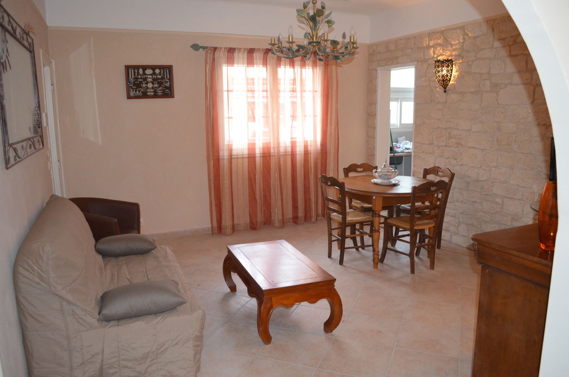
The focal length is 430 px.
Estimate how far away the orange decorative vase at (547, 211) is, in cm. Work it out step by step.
Edge pixels: (547, 181), (547, 250)
True size ≈ 28.5 cm
Size in the image = 250 - 181 = 69 px
Distance from the camera = focal length × true size / size in the image = 430 × 28.5 / 69 = 177.6 cm
